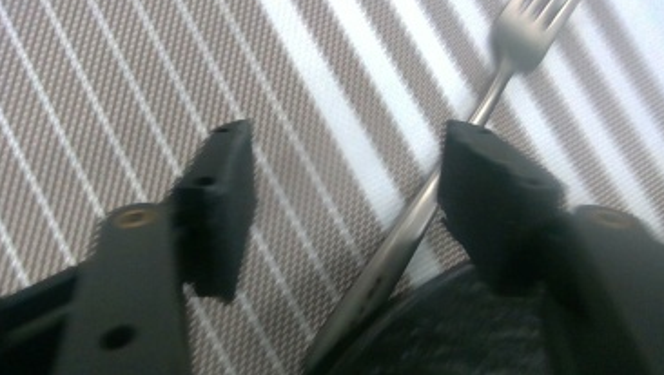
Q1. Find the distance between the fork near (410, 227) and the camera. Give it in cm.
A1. 13.2

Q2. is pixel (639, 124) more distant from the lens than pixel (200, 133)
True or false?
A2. true

